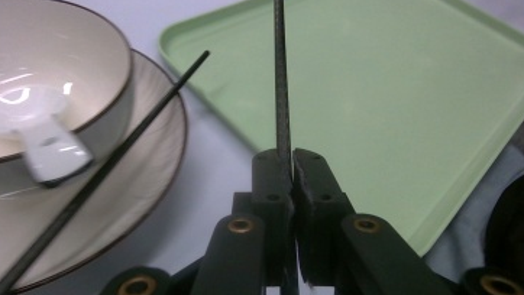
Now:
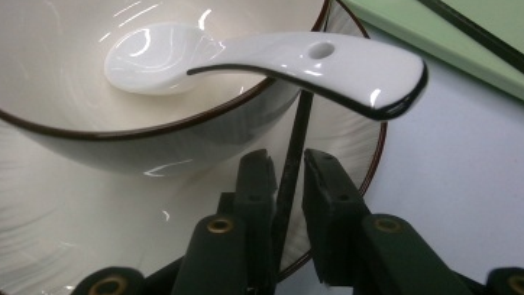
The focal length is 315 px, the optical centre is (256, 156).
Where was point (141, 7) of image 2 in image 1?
[25, 72]
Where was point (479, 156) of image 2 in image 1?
hidden
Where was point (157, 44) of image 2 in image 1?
[29, 100]
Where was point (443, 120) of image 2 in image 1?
hidden
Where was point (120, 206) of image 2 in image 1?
out of view
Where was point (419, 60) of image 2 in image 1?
[87, 159]
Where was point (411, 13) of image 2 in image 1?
[257, 116]
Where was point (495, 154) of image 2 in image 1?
hidden
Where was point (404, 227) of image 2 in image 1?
on the gripper
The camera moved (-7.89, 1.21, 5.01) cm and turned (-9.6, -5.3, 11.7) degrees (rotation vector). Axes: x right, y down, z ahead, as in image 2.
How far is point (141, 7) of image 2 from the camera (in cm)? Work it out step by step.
Same point in image 1: (25, 72)
Lens distortion: small
With the camera's turn undone = (25, 72) rotated by (9.6, 5.3, -11.7) degrees = (41, 66)
Disparity in x = 41 - 141 = -100 px
Pixels from centre = 41 - 256 = -215 px
Depth = (focal length × move right - pixels from centre × move ahead) / disparity = (315 × (-7.89) - (-215) × 5.01) / (-100) = (-2485.35 - (-1077.15)) / (-100) = -1408.2 / (-100) = 14.1 cm
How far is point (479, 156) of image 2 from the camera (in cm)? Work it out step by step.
Same point in image 1: hidden, so can't triangulate
Depth by eye ≈ 14.6 cm
